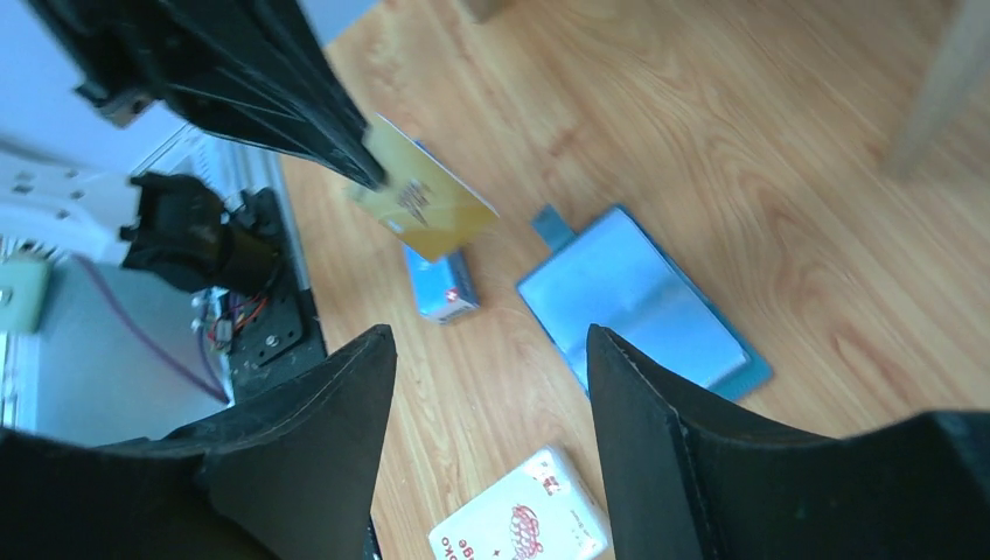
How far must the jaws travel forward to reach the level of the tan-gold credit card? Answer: 0.072 m.
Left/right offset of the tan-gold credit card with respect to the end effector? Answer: Left 0.021 m.
